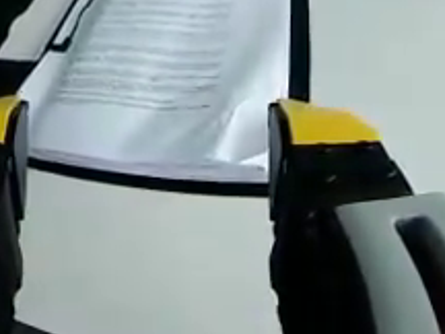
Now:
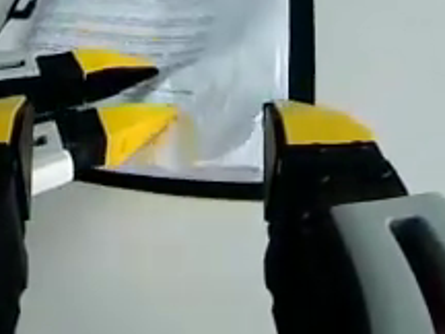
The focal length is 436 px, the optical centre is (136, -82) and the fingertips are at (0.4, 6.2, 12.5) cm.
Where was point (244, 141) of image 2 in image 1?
[253, 152]
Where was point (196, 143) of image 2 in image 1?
[209, 151]
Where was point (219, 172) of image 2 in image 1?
[228, 173]
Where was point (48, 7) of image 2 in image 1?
[83, 42]
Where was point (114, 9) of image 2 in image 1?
[141, 41]
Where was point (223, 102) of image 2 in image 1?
[235, 118]
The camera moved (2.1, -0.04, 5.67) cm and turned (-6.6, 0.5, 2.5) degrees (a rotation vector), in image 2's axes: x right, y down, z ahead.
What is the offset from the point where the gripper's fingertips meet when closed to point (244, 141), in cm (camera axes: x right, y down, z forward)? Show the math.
Match in image 1: (253, 152)
Lens distortion: too large to triangulate
Depth ~ 19.0 cm
Right of the camera ~ 5.3 cm
Down from the camera ~ 11.0 cm
From the fingertips = (right, down, depth) - fingertips = (5.3, 11.0, 19.0) - (0.4, 6.2, 12.5) = (4.9, 4.8, 6.5) cm
Between the fingers? no
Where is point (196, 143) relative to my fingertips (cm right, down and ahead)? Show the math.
Match in image 1: (209, 151)
Lens distortion: too large to triangulate
Depth ~ 19.7 cm
Right of the camera ~ 3.0 cm
Down from the camera ~ 11.3 cm
From the fingertips = (right, down, depth) - fingertips = (3.0, 11.3, 19.7) - (0.4, 6.2, 12.5) = (2.6, 5.1, 7.2) cm
Between the fingers? no
